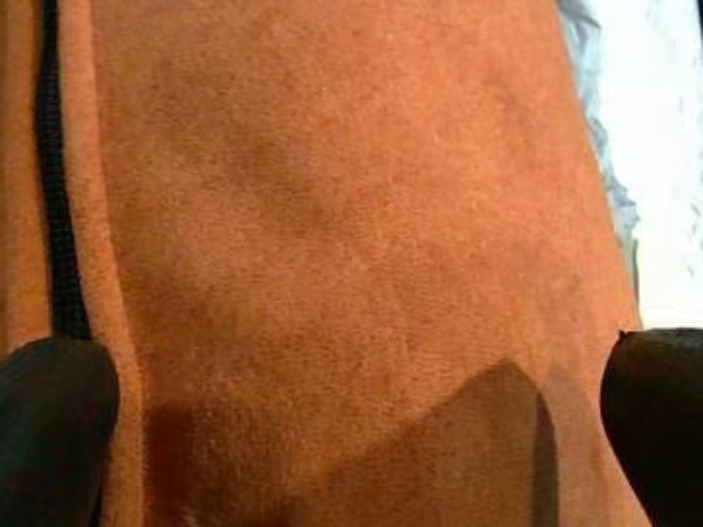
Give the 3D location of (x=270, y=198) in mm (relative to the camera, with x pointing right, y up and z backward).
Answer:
(-12, 9, -112)

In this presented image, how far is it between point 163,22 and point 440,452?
0.253 feet

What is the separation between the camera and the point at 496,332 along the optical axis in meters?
0.118

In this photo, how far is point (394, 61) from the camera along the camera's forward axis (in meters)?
0.132

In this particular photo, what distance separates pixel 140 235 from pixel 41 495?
4.4 cm

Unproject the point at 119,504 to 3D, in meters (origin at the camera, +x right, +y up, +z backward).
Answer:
(-0.028, -0.029, -0.091)

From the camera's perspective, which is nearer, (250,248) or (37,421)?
(37,421)

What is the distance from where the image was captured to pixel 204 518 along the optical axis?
0.095 m

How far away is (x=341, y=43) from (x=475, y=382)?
58 mm

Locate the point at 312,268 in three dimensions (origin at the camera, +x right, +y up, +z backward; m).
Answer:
(-0.005, -0.001, -0.109)

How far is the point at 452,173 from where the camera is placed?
0.128 meters

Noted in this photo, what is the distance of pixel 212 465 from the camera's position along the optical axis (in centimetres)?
9.7

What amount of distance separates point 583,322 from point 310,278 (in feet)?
0.169

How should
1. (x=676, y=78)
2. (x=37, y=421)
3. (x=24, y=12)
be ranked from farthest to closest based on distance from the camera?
(x=676, y=78), (x=24, y=12), (x=37, y=421)

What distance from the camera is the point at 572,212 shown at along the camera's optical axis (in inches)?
5.82

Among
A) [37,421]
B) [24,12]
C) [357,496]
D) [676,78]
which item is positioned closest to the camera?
[37,421]

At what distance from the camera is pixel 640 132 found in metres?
0.696

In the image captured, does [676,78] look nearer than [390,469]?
No

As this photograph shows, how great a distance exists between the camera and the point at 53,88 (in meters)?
0.114

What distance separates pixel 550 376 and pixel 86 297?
7.0cm

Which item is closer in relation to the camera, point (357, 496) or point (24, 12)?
point (357, 496)

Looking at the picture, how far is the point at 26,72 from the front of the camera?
0.116 m

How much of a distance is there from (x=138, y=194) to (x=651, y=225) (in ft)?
2.106
